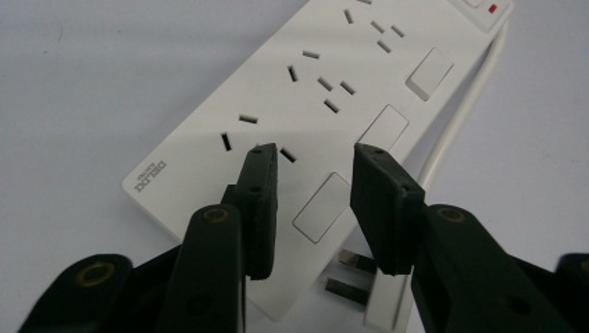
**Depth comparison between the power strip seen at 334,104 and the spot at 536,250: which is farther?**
spot at 536,250

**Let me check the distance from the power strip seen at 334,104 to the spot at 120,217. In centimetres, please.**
11.1

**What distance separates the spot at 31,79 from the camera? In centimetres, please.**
14.0

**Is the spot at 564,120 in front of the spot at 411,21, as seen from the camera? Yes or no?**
No

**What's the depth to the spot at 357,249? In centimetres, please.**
15.3

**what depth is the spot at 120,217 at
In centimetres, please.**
13.7

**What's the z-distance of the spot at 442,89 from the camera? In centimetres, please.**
15.2

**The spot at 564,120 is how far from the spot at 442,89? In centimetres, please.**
10.9

